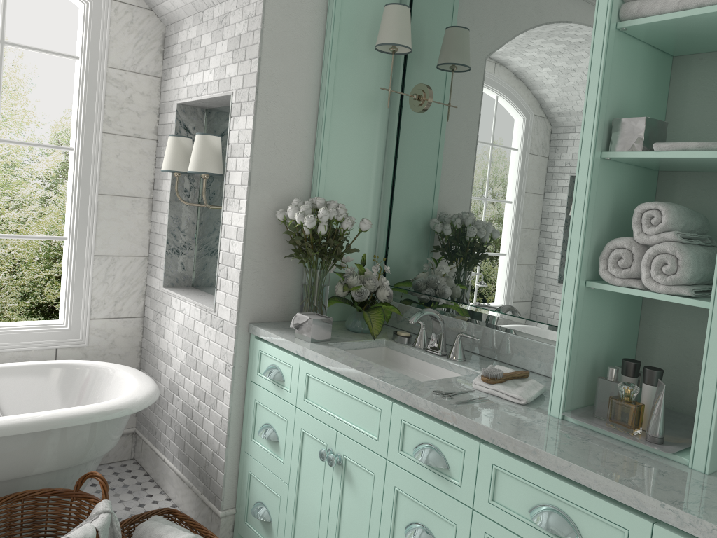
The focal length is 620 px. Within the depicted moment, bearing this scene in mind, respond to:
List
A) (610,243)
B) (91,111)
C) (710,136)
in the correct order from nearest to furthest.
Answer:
(610,243) → (710,136) → (91,111)

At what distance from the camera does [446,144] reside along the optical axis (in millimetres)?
3034

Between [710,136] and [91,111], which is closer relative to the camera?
[710,136]

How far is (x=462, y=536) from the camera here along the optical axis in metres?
1.94

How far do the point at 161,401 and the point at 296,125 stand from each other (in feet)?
6.03

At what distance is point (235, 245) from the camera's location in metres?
3.01

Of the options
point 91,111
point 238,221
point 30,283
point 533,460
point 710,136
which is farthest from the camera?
point 30,283

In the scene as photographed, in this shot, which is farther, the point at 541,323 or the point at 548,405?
the point at 541,323

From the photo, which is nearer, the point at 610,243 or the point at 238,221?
the point at 610,243

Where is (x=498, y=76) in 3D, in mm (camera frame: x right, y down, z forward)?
(630, -753, 2800)

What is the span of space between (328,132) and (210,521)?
2050 mm

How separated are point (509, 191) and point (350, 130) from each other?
36.3 inches

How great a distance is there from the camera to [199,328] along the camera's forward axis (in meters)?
3.30

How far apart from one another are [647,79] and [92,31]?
297cm

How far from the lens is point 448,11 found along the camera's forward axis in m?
3.05

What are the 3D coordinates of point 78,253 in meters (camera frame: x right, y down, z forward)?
(-1.65, 0.06, 3.64)

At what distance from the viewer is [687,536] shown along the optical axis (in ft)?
4.71

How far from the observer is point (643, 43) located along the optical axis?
6.77ft

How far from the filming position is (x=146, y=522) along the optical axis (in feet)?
8.74

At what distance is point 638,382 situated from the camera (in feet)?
6.60

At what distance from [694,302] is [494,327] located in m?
1.09

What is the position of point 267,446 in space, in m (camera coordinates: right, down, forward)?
(-0.42, 0.94, 2.88)

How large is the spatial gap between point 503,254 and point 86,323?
2506mm
